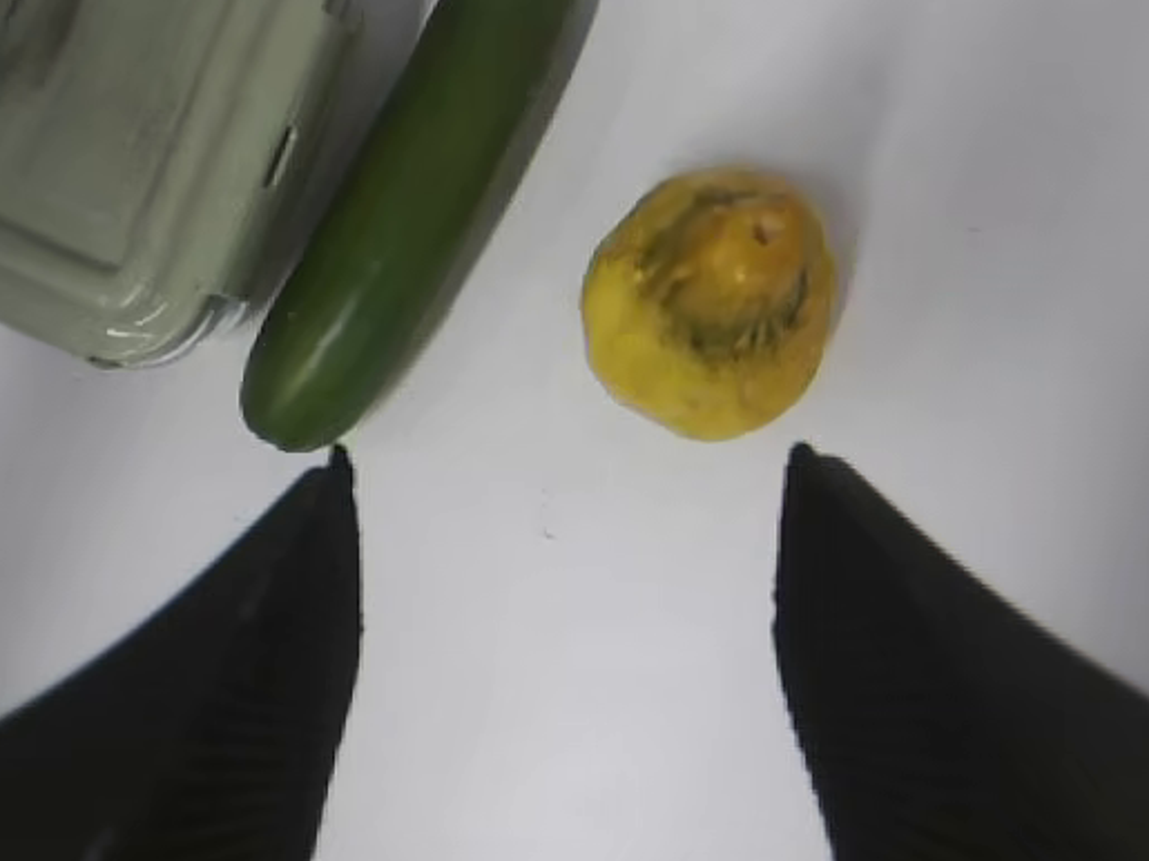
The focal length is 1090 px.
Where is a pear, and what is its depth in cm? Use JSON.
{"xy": [710, 302], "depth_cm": 26.1}
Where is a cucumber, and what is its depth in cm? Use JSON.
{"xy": [413, 179], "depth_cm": 31.5}
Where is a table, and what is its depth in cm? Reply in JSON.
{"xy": [1107, 76], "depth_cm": 31.9}
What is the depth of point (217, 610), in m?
0.087
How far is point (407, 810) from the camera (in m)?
0.337
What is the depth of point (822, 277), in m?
0.288
